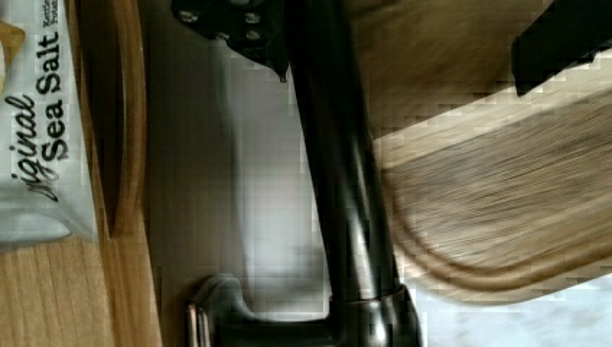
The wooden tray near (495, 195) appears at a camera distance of 197 mm.
